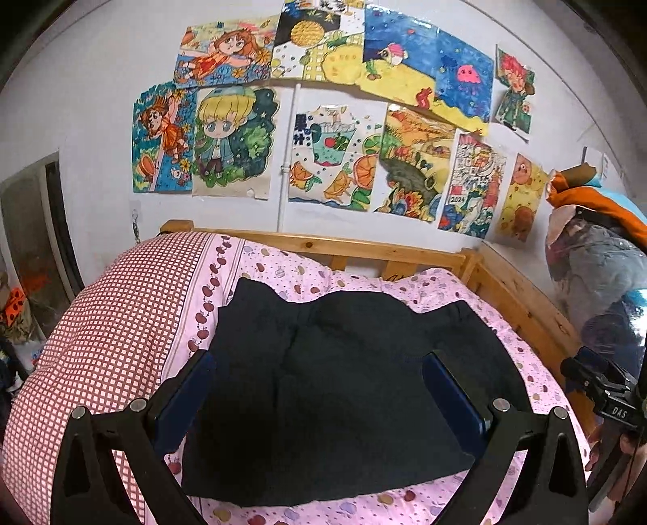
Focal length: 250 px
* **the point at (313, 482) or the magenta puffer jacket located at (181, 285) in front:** not visible
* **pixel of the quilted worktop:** no quilted worktop in view
* **the point at (497, 112) z-depth:** 22.9 inches
* **the point at (498, 103) z distance from camera:** 22.1 inches
* **the black garment located at (324, 388) distance to camera:** 10.3 inches
* **red-checked quilt position in the image:** (105, 323)
